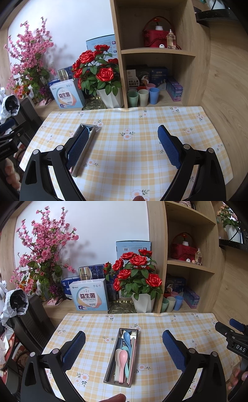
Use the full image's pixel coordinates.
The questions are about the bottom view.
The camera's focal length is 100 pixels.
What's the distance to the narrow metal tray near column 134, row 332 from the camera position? 46.4 cm
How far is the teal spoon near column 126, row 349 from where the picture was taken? 38.3 cm
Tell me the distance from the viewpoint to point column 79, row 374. 28.5 cm
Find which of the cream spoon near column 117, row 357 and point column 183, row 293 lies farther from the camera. point column 183, row 293
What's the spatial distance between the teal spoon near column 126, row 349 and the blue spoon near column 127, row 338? 7.4 cm
